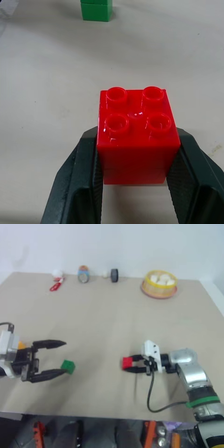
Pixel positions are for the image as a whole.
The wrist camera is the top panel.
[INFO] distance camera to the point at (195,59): 16.4 cm
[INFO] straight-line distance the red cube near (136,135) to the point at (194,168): 2.3 cm
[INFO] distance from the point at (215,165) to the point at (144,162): 2.6 cm
